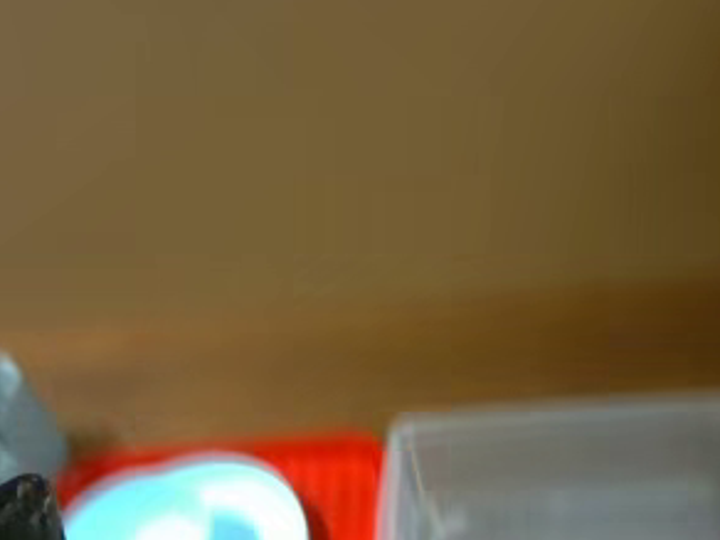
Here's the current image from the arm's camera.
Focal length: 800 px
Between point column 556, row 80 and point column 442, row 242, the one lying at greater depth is point column 442, row 242.
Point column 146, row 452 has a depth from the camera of 75.7 centimetres.
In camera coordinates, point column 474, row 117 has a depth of 71.5 centimetres.
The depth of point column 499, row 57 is 67.9 centimetres.
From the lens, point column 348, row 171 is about 75.9 centimetres away.
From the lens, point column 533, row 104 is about 70.4 centimetres away.
